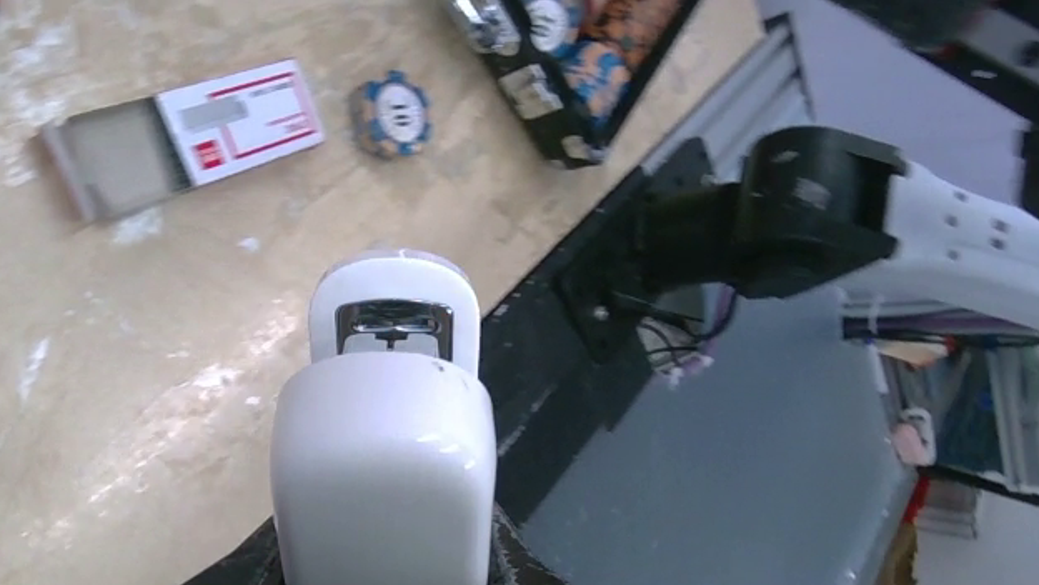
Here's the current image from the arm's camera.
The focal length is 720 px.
Give me the width of the box @ (167, 142), please. (in centimetres) 3.6 cm
How far is the box @ (167, 142) to the chip @ (392, 125)? (in centimetres) 10.9 cm
What's the depth to the chip @ (392, 125)? (in centimetres) 34.2 cm
Depth to the box @ (167, 142), please. (in centimetres) 28.0 cm
